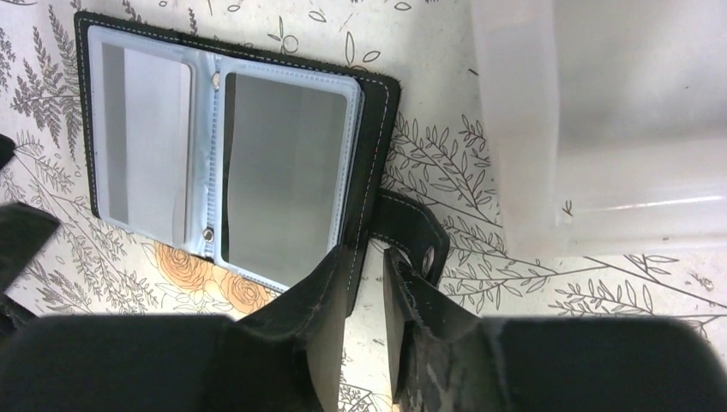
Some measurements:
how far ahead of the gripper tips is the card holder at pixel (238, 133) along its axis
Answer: 3.8 cm
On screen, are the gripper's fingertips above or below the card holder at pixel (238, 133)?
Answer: below
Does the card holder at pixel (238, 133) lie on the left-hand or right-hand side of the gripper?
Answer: left
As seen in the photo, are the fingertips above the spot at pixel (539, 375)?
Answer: yes
